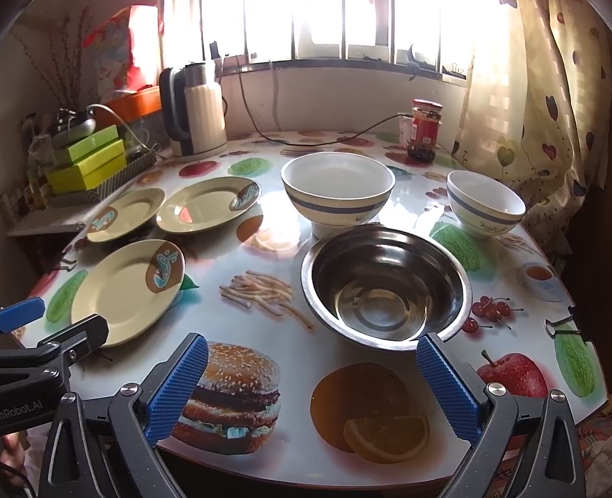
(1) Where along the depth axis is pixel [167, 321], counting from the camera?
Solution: 191 mm
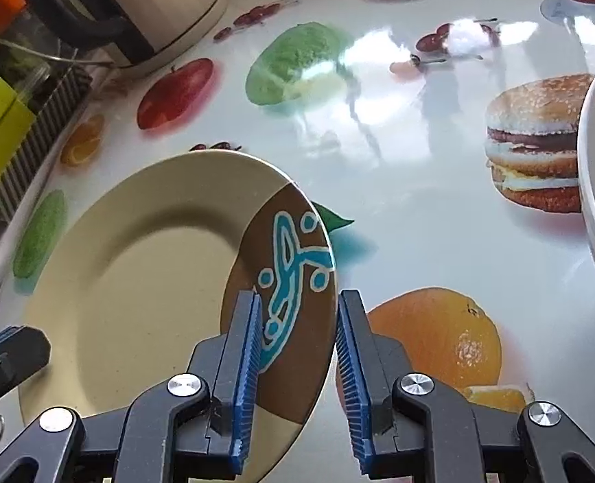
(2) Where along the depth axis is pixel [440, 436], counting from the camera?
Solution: 65 mm
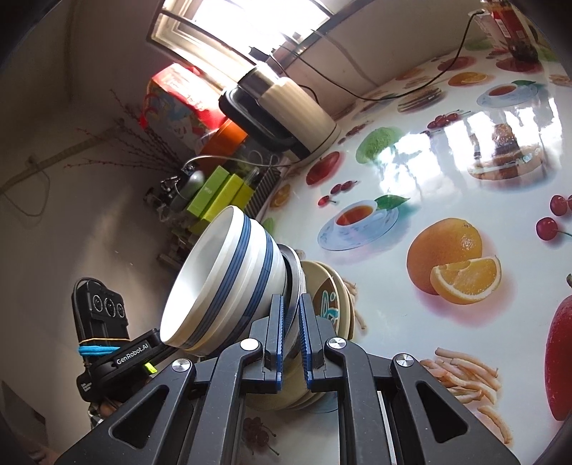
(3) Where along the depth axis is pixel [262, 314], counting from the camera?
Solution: 119 mm
